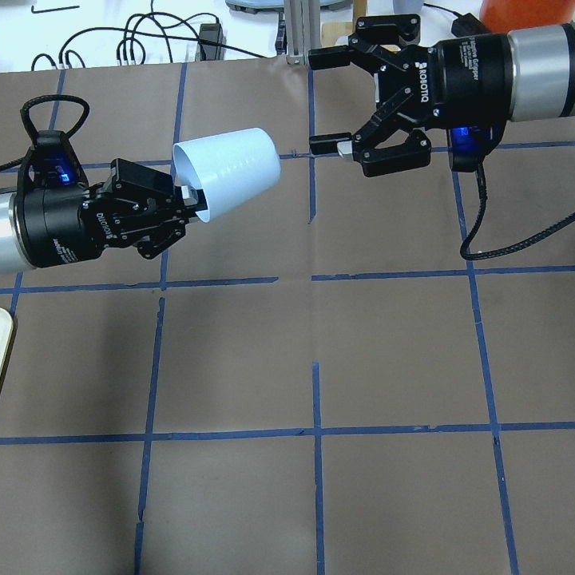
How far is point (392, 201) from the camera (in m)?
0.937
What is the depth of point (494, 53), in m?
0.448
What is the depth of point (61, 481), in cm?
77.4
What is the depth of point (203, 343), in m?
0.850
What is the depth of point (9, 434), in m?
0.804
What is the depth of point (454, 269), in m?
0.875
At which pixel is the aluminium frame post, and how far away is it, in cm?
(303, 17), 97.4 cm
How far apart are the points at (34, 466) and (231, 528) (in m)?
0.294
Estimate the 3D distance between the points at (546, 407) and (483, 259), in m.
0.239
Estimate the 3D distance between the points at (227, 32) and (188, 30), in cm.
8.3
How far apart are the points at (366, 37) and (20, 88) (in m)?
0.851
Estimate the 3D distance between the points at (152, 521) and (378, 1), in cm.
112.2
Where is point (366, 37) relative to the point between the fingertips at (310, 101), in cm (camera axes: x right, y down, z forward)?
5.2, -6.3, 0.7
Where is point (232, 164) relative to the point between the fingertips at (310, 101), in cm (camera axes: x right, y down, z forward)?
-7.0, 5.9, -1.0
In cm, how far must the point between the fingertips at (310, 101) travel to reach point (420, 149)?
11.7
